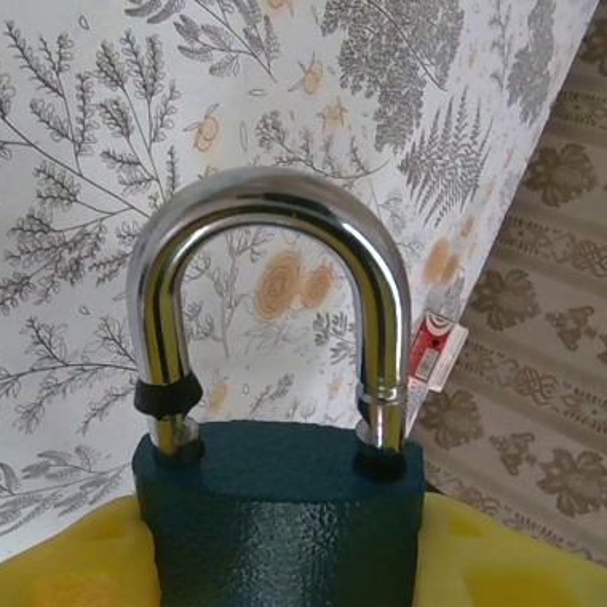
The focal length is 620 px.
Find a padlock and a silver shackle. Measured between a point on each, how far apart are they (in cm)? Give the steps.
Padlock: pixel (283, 523), depth: about 7.6 cm
Silver shackle: pixel (286, 198), depth: about 6.5 cm
Offset in the image plane: about 3.8 cm
Depth offset = 7.6 - 6.5 = 1.1 cm
Straight-line distance = sqrt(offset in the image plane^2 + depth offset^2) = sqrt(3.8^2 + 1.1^2) = 4.0 cm
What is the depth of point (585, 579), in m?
0.067
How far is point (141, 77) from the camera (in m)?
0.211
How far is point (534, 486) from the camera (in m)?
0.624
